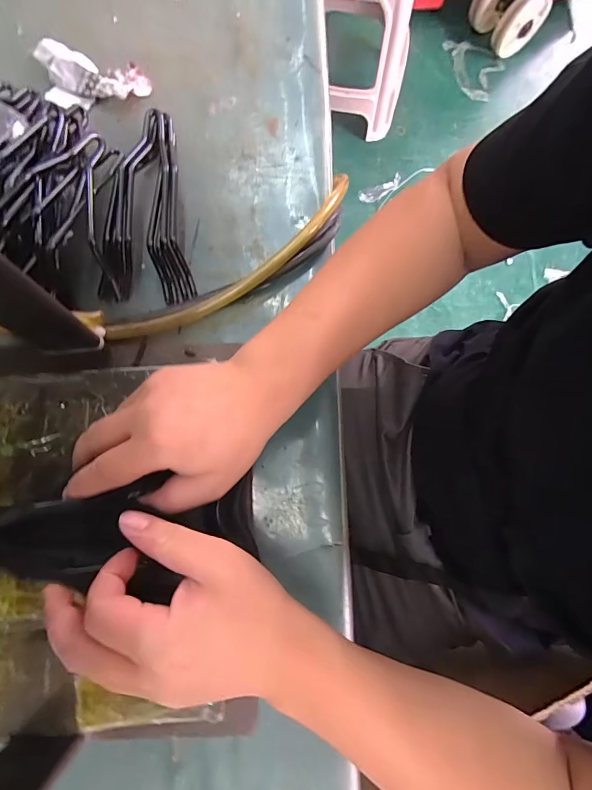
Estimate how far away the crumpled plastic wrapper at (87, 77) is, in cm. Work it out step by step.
Endpoints: (32, 56), (151, 93)
True size ~ 14.1 cm
Apparent size = sqrt((151 - 32)**2 + (93 - 56)**2) = 125 px
Focal length ~ 390 px
Distance from the camera = focal length * true size / apparent size = 390 * 14.1 / 125 = 44.0 cm
